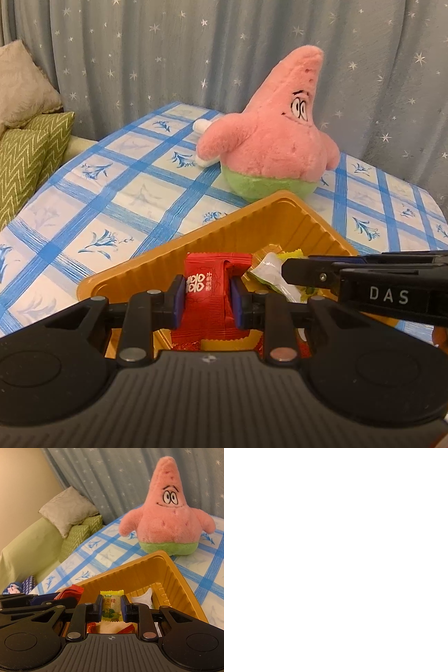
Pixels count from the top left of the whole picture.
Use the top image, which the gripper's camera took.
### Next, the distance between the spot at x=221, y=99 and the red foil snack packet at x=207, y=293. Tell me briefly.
Roughly 25.3 inches.

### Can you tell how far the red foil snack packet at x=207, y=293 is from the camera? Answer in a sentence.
It's about 5.5 inches away.

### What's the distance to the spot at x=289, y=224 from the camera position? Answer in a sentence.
I'd estimate 12.6 inches.

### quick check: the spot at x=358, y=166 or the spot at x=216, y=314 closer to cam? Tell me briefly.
Going with the spot at x=216, y=314.

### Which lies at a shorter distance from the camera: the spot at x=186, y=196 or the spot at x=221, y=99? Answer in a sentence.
The spot at x=186, y=196 is closest.

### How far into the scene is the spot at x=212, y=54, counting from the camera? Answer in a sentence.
It's 22.4 inches away.

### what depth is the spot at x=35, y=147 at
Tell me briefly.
Roughly 24.2 inches from the viewpoint.

